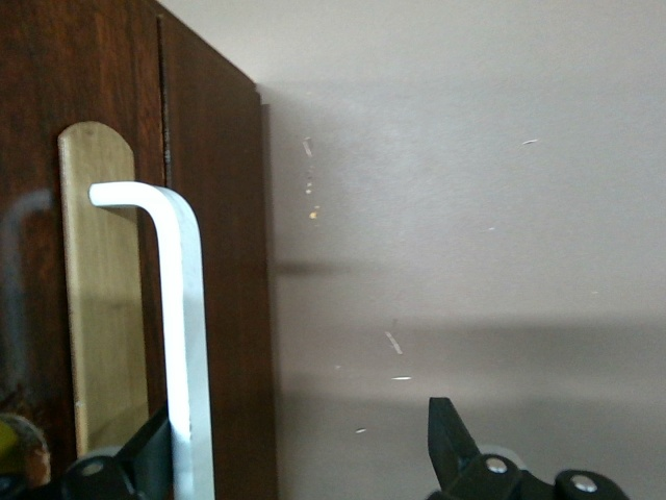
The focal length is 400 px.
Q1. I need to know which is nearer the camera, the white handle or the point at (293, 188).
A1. The white handle

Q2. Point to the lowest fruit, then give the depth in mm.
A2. I can't spot any lowest fruit.

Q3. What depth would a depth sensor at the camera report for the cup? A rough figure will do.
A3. I can't tell, because I don't see any cup.

